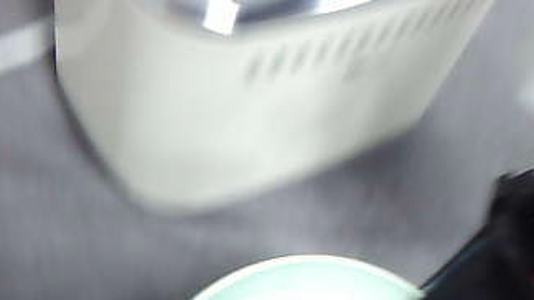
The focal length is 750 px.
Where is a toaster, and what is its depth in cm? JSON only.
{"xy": [259, 27], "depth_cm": 33.9}
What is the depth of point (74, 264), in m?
0.450
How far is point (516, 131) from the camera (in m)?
0.602
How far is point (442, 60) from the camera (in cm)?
46.6
